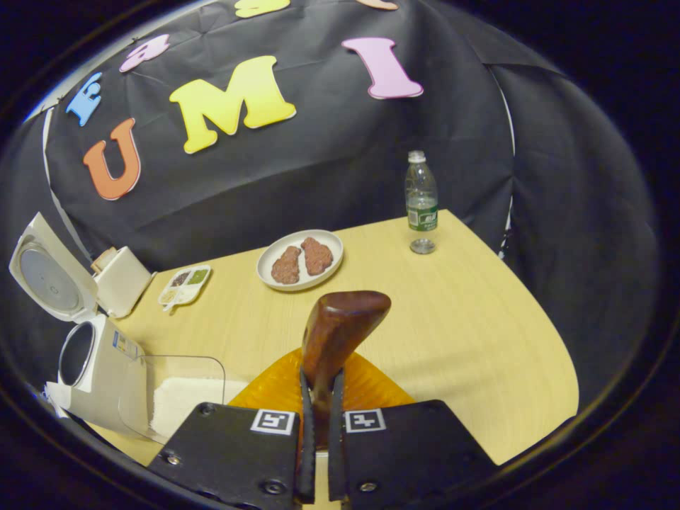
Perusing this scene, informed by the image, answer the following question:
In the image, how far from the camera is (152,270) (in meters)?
0.694

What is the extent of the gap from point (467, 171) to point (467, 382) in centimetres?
70.5

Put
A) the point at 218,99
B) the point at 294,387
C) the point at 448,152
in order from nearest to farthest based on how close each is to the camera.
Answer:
the point at 294,387 < the point at 218,99 < the point at 448,152

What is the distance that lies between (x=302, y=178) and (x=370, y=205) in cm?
22.6

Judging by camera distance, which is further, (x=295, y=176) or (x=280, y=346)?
(x=295, y=176)

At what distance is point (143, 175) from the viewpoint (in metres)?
0.505

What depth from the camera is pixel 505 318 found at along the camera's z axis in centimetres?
27.2

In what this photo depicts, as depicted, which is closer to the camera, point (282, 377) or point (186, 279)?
point (282, 377)

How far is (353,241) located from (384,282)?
0.568 feet

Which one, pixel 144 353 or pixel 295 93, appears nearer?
pixel 144 353

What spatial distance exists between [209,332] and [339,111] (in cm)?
70.1

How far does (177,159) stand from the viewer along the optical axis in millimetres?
517

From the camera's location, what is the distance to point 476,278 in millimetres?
358

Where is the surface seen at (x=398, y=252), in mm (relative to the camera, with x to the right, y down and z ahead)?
(124, -6, 472)

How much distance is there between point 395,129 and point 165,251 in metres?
0.913

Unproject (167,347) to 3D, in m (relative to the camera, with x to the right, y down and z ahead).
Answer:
(-0.368, 0.228, 0.346)

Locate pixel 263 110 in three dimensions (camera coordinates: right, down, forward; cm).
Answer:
(-20.2, -47.1, 49.4)

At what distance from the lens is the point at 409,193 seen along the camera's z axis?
38.6 centimetres

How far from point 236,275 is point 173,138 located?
1.793ft

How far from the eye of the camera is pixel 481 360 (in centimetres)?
23.1

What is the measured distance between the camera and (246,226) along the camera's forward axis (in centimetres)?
67.0

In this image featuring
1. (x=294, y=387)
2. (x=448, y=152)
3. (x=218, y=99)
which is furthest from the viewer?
(x=448, y=152)

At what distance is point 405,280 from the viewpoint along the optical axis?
15.68 inches
